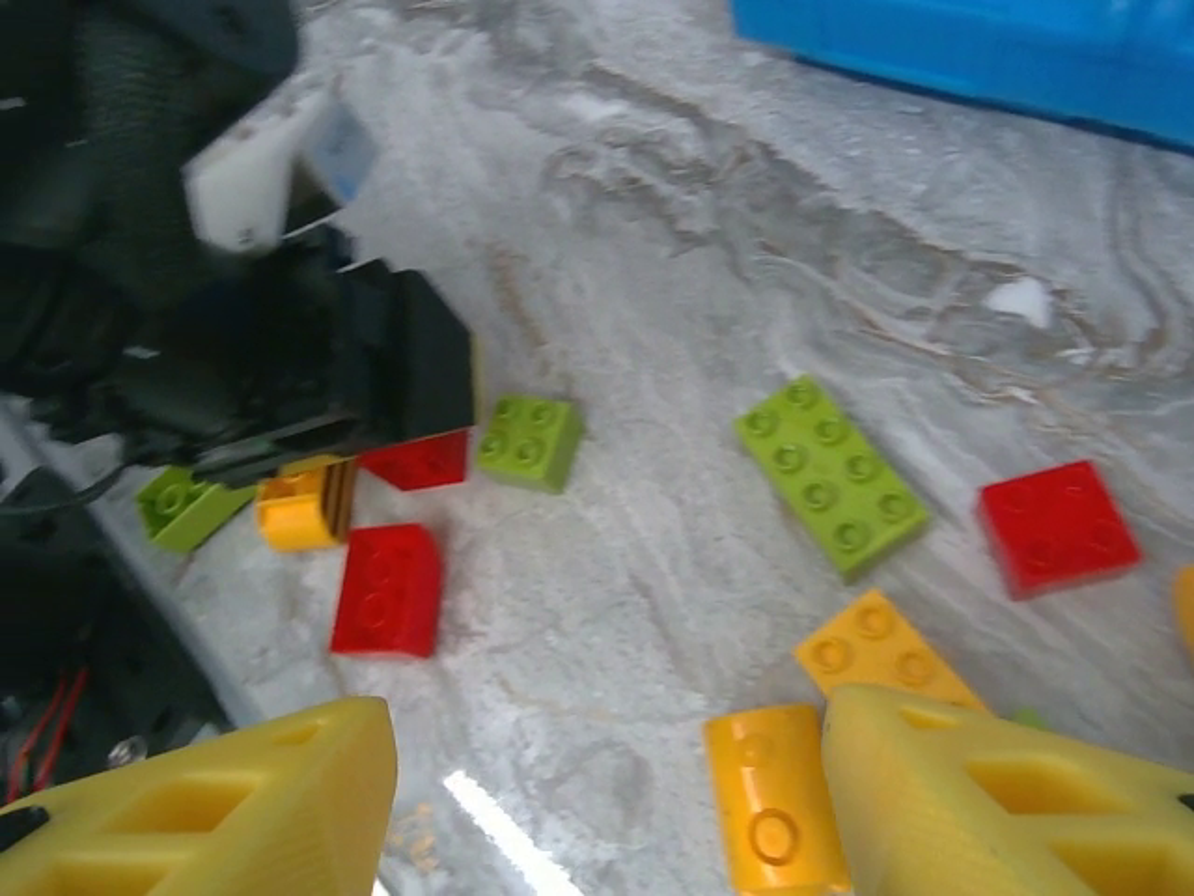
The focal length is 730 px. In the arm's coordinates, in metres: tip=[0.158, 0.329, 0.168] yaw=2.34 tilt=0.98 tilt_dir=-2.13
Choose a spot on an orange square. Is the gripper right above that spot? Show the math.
Orange square: pixel (881, 648)
Going straight down, the gripper lands at: (766, 781)
Error right in the image ≈ 0.034 m
Error up in the image ≈ 0.034 m
Image right, in the arm's axes = (cos(yaw), sin(yaw)) = (cos(2.34), sin(2.34)) = (-0.696, 0.718)
Image up, in the arm's axes = (-sin(yaw), cos(yaw)) = (-0.718, -0.696)
Move = error right × image right + error up × image up = 0.034 × (-0.696, 0.718) + 0.034 × (-0.718, -0.696) = (-0.048, 0.001) m
Target = tip + move = (0.158, 0.329) + (-0.048, 0.001) = (0.110, 0.330) m
Length of the move = √((-0.048)² + 0.001²) = 0.048 m
Lined up (within 0.02 m)? 0.048 ≥ 0.02, so no
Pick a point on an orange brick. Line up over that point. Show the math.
Orange brick: pixel (769, 812)
Going straight down, the gripper lands at: (766, 781)
Error right in the image ≈ -0.001 m
Error up in the image ≈ -0.008 m
Image right, in the arm's axes = (cos(yaw), sin(yaw)) = (cos(2.34), sin(2.34)) = (-0.696, 0.718)
Image up, in the arm's axes = (-sin(yaw), cos(yaw)) = (-0.718, -0.696)
Move = error right × image right + error up × image up = -0.001 × (-0.696, 0.718) + (-0.008) × (-0.718, -0.696) = (0.006, 0.005) m
Target = tip + move = (0.158, 0.329) + (0.006, 0.005) = (0.164, 0.334) m
Length of the move = √(0.006² + 0.005²) = 0.008 m
Lined up already (within 0.02 m)? 0.008 < 0.02, so yes
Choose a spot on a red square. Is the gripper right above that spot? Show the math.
Red square: pixel (1058, 527)
Going straight down, the gripper lands at: (766, 781)
Error right in the image ≈ 0.088 m
Error up in the image ≈ 0.062 m
Image right, in the arm's axes = (cos(yaw), sin(yaw)) = (cos(2.34), sin(2.34)) = (-0.696, 0.718)
Image up, in the arm's axes = (-sin(yaw), cos(yaw)) = (-0.718, -0.696)
Move = error right × image right + error up × image up = 0.088 × (-0.696, 0.718) + 0.062 × (-0.718, -0.696) = (-0.106, 0.020) m
Target = tip + move = (0.158, 0.329) + (-0.106, 0.020) = (0.052, 0.349) m
Length of the move = √((-0.106)² + 0.020²) = 0.108 m
Lined up (within 0.02 m)? 0.108 ≥ 0.02, so no
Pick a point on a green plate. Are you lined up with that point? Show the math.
Green plate: pixel (831, 471)
Going straight down, the gripper lands at: (766, 781)
Error right in the image ≈ 0.030 m
Error up in the image ≈ 0.090 m
Image right, in the arm's axes = (cos(yaw), sin(yaw)) = (cos(2.34), sin(2.34)) = (-0.696, 0.718)
Image up, in the arm's axes = (-sin(yaw), cos(yaw)) = (-0.718, -0.696)
Move = error right × image right + error up × image up = 0.030 × (-0.696, 0.718) + 0.090 × (-0.718, -0.696) = (-0.085, -0.041) m
Target = tip + move = (0.158, 0.329) + (-0.085, -0.041) = (0.073, 0.288) m
Length of the move = √((-0.085)² + (-0.041)²) = 0.094 m
Lined up (within 0.02 m)? 0.094 ≥ 0.02, so no
